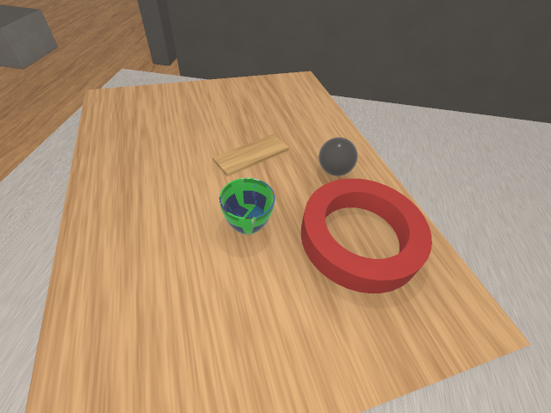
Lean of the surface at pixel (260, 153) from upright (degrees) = 89
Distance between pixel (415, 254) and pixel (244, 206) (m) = 0.160
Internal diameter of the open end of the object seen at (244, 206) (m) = 0.047
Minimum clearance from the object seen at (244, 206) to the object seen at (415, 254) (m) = 0.028
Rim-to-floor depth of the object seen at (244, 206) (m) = 0.029
